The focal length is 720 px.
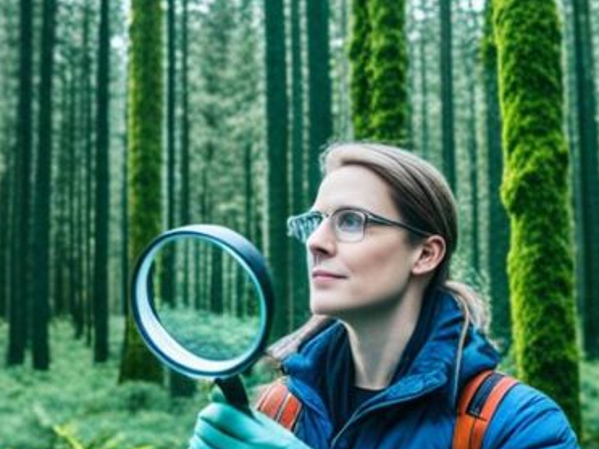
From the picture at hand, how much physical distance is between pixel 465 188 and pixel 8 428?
38.5m

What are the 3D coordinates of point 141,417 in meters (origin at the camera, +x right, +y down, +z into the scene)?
(-2.58, 3.07, 11.64)

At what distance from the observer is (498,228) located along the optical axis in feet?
56.6

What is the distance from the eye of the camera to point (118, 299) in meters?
50.9

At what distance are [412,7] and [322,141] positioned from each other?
27.2m

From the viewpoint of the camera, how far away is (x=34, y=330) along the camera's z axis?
1781cm

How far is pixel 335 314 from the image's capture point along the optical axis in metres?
2.14

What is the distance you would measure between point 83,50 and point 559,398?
963 inches

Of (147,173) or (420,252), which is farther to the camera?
(147,173)

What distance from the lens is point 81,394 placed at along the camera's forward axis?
543 inches

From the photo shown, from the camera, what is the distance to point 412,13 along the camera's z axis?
3688 cm

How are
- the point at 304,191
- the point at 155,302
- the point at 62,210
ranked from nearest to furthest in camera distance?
the point at 155,302
the point at 304,191
the point at 62,210

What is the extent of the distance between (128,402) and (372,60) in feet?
23.7

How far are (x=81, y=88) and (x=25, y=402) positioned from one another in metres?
19.4

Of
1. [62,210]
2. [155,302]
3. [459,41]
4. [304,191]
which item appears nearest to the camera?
[155,302]

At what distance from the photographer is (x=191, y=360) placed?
1.74m

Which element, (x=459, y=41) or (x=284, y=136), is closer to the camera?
(x=284, y=136)

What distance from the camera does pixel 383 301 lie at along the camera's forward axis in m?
2.16

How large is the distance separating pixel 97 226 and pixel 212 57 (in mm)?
19261

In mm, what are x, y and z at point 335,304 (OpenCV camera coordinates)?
(92, 224, 2113)

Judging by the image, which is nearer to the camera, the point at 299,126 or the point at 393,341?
the point at 393,341

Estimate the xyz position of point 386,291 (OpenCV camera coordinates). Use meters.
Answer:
(0.24, 0.19, 2.16)

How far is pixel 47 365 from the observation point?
1761 cm
